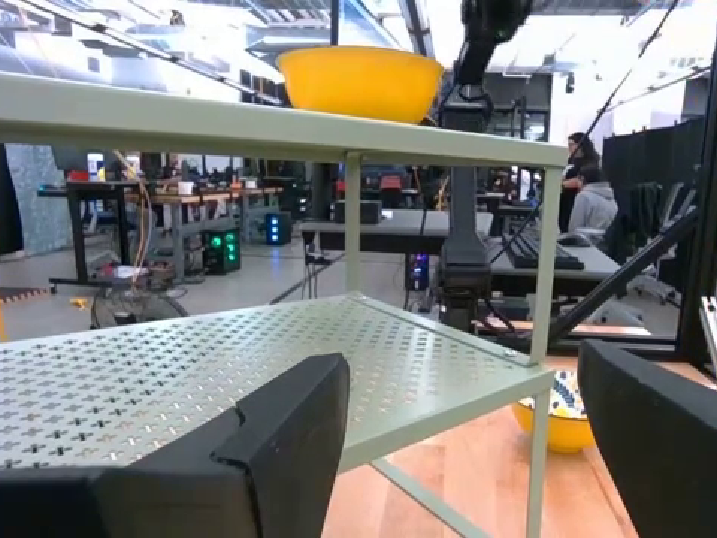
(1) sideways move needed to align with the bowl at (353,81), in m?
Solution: Compared with the fingertips, the bowl at (353,81) sits off to the side by 0.05 m to the left.
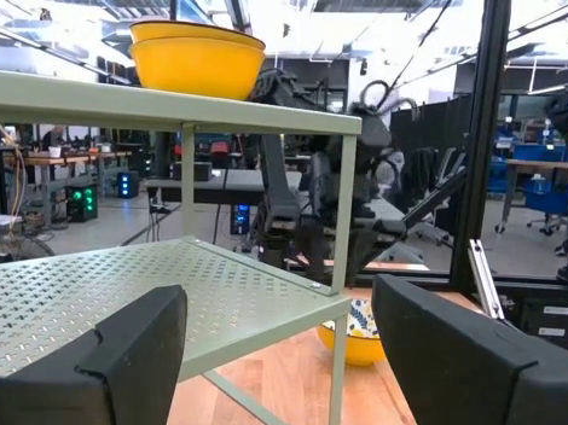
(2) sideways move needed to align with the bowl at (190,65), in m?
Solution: Compared with the fingertips, the bowl at (190,65) sits off to the side by 0.05 m to the left.
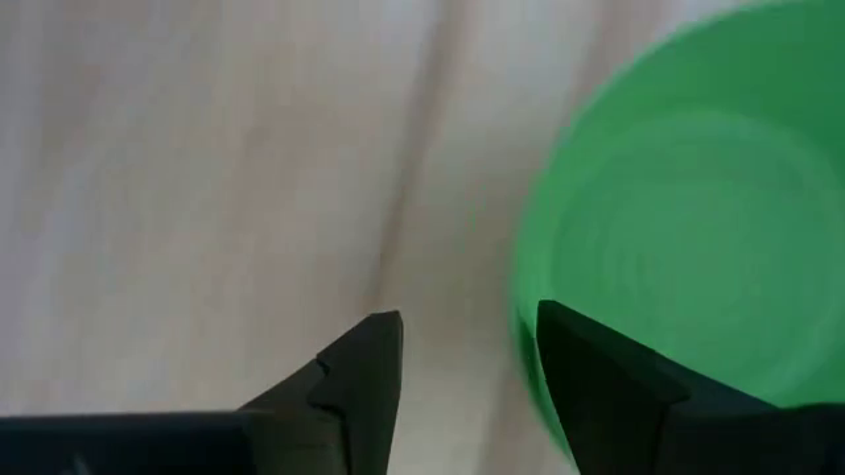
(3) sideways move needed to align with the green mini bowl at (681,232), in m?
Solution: Compared with the fingertips, the green mini bowl at (681,232) sits off to the side by 0.07 m to the right.
